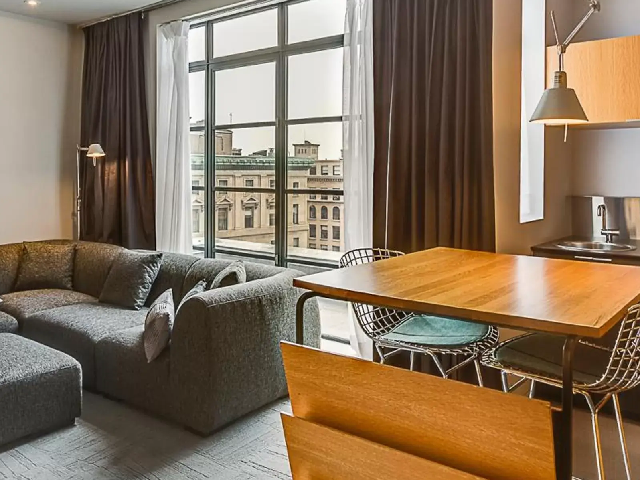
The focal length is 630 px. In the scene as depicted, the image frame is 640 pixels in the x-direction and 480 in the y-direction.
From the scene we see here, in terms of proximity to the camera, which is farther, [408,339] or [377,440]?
[408,339]

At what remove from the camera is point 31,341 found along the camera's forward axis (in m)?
3.61

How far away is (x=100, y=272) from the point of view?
4875 mm

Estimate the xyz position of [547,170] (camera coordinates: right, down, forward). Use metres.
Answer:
(1.43, -0.44, 4.10)

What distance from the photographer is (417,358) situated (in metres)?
3.66

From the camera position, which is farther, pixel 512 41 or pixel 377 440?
pixel 512 41

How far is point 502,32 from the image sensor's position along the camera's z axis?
3537 mm

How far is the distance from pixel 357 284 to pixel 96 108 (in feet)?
14.3

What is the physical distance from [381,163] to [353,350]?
1235mm

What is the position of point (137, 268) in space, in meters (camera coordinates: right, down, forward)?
(-1.32, 0.21, 4.45)

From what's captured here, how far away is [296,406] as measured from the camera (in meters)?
1.86

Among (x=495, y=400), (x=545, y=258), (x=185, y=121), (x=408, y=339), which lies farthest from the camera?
(x=185, y=121)

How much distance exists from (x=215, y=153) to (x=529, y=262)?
309 centimetres

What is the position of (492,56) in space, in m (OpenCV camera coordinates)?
(0.90, -0.97, 3.41)

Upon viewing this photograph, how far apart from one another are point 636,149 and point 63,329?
387 centimetres

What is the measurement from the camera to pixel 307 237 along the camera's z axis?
454 centimetres

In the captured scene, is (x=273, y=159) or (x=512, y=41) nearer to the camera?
(x=512, y=41)

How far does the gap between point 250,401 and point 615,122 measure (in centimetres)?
261

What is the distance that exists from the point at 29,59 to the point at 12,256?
1.77 meters

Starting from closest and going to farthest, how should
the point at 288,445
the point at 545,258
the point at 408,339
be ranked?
1. the point at 288,445
2. the point at 408,339
3. the point at 545,258

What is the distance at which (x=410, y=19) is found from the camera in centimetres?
363

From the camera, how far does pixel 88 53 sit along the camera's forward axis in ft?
18.7

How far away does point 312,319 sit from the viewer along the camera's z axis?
12.7ft
